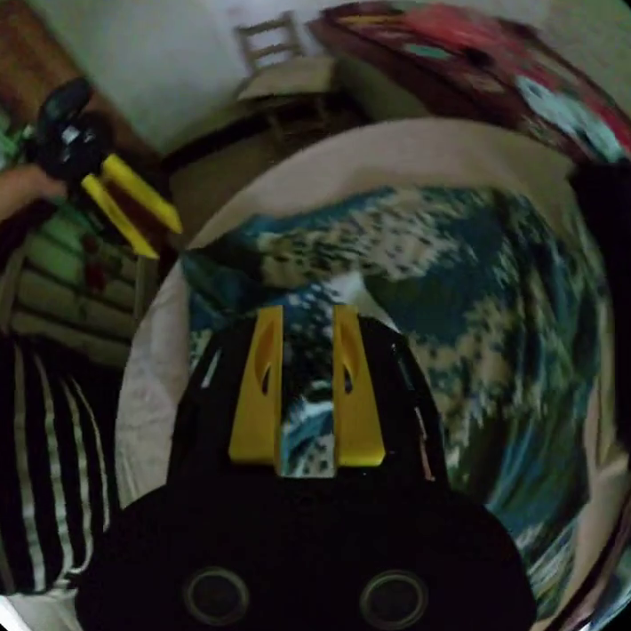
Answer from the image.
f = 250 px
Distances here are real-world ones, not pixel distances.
Going straight from point (270, 180) to point (470, 125) covers 36.9 cm.
Of point (312, 180) and point (256, 424), nearest the camera position is point (256, 424).
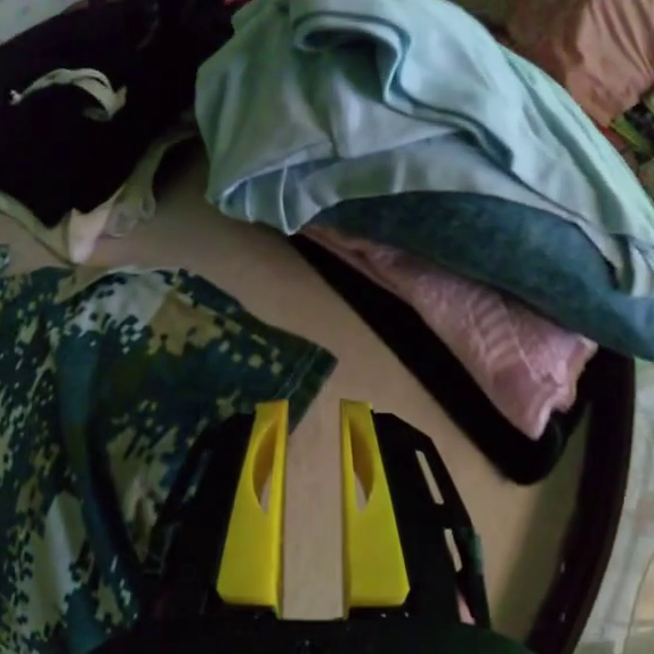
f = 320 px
Going straight from point (87, 502) to point (436, 279) covers 26.5 cm.
Of point (174, 146) and point (511, 179), nearest the camera position is point (511, 179).
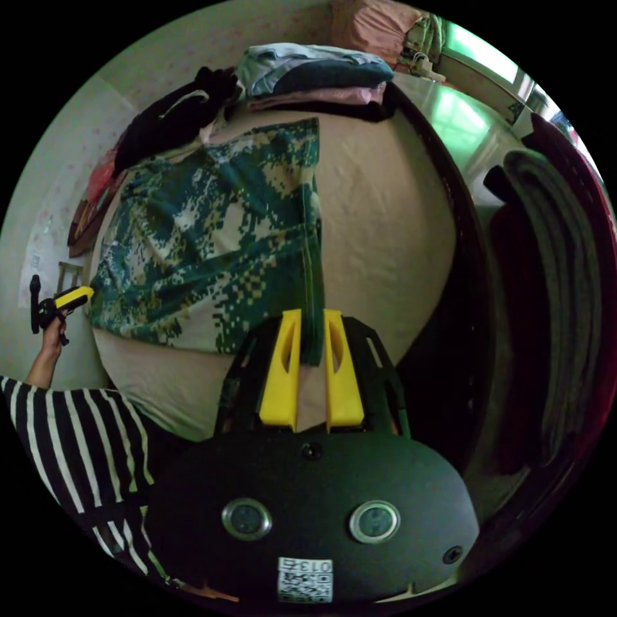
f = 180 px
Going straight from point (313, 196) to point (429, 249) covers 16.2 cm.
Of point (223, 174) and point (429, 249), nearest the camera position is point (429, 249).
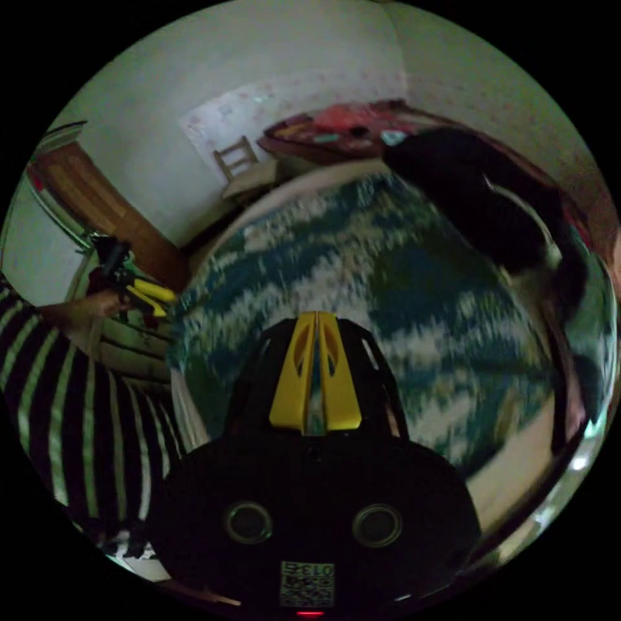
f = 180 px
Going straight from point (425, 207) to point (364, 187) covers 15.2 cm.
Of point (468, 392) and point (364, 187), nearest the camera position is point (468, 392).
